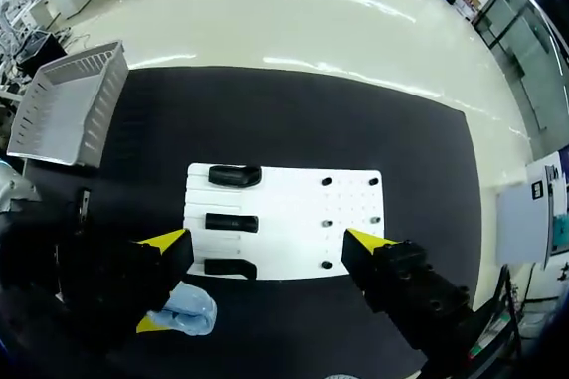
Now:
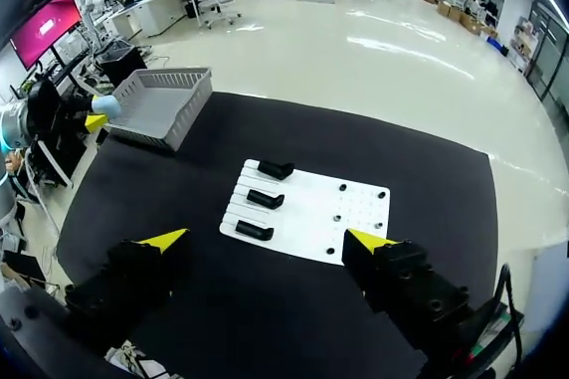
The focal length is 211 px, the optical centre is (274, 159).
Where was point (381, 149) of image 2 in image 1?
[361, 120]
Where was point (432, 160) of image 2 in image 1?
[416, 127]
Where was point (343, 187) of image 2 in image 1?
[328, 181]
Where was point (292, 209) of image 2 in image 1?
[270, 225]
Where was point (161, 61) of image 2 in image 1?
[81, 41]
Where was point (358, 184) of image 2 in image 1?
[343, 172]
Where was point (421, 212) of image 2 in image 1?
[413, 191]
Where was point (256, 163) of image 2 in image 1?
[204, 168]
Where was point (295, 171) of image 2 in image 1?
[263, 173]
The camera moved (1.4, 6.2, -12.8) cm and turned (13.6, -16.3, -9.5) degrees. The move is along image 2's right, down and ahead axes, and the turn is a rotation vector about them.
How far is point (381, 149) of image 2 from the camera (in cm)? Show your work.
Same point in image 1: (361, 120)
Lens distortion: too large to triangulate
Depth ≈ 41.8 cm
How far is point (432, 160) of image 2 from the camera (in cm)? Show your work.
Same point in image 1: (416, 127)
Lens distortion: too large to triangulate
Depth ≈ 39.0 cm
